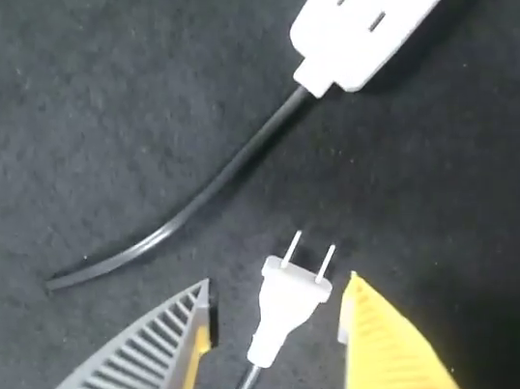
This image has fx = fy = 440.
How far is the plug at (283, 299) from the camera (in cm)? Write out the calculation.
Physical span ~ 2.0 cm
Edges: (259, 295), (317, 305)
Apparent span = sqrt((317 - 259)**2 + (305 - 295)**2) = 59 px
Distance = focal length * physical span / apparent span = 440 * 2.0 / 59 = 14.9 cm
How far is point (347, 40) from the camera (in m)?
0.13
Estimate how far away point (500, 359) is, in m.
0.15
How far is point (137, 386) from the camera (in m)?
0.09
